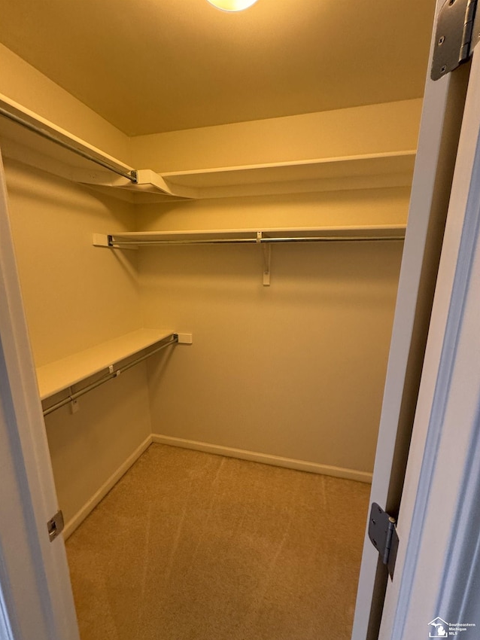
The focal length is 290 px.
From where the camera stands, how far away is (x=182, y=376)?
2.45 meters

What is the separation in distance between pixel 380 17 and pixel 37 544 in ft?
6.68

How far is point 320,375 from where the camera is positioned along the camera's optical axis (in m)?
2.15

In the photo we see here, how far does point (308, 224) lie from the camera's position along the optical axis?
6.52ft

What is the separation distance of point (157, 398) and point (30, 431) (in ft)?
6.67

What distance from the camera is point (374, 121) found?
1759 millimetres

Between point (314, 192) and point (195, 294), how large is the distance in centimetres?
113

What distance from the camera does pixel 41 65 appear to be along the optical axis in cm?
143

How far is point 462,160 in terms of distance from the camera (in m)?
0.37

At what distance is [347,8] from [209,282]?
1584mm

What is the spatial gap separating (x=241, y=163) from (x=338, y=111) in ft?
2.20

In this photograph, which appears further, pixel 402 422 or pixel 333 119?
pixel 333 119

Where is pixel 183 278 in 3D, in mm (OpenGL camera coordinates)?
(-448, 330, -2291)

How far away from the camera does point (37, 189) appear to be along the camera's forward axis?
152 centimetres

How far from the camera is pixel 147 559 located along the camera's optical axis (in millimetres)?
1621

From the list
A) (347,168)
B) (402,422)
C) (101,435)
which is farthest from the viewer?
(101,435)

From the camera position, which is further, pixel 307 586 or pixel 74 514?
pixel 74 514

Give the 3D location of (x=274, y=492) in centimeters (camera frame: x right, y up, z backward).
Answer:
(25, -125, -211)

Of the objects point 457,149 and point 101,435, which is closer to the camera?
point 457,149

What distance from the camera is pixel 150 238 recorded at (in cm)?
220

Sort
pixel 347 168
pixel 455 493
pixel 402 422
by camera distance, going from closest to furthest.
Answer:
pixel 455 493, pixel 402 422, pixel 347 168

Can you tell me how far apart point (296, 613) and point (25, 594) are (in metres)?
1.32

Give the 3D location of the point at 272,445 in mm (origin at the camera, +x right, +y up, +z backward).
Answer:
(266, -1020, -2366)
